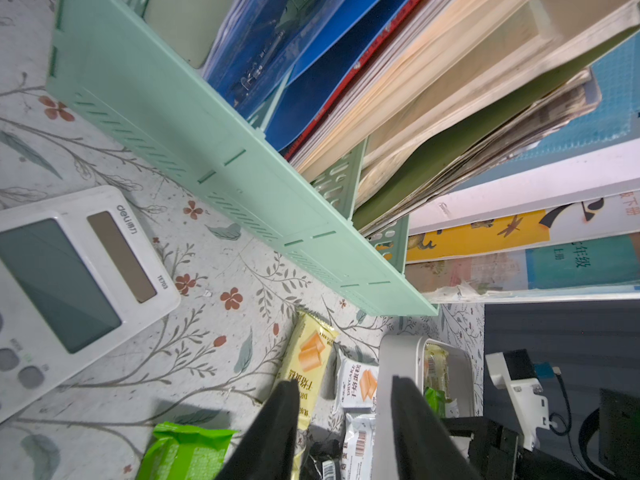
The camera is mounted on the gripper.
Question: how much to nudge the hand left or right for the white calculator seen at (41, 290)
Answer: 0.140 m left.

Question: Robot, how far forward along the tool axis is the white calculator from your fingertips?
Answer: 0.040 m.

